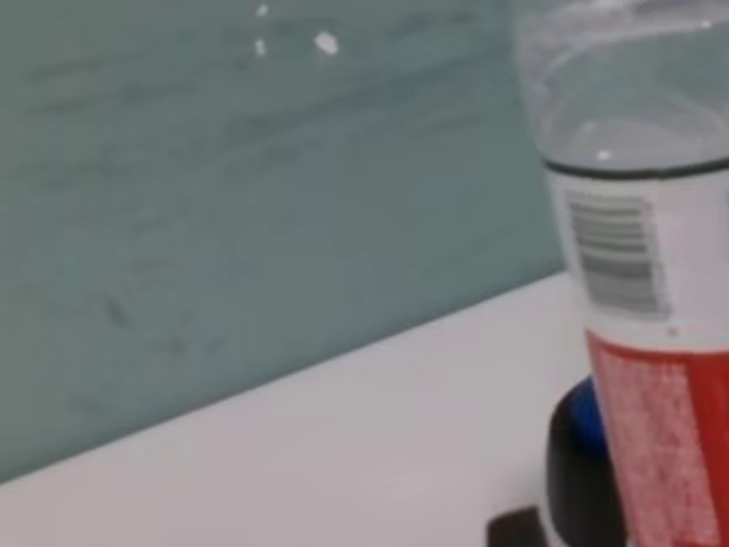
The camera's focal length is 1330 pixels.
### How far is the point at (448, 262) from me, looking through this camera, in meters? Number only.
0.566

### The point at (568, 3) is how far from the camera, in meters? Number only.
0.242

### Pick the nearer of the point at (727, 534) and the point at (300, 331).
point at (727, 534)

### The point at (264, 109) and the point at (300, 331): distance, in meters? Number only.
0.092

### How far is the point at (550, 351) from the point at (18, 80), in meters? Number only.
0.217

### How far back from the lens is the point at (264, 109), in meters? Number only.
0.523

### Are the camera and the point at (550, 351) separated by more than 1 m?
no

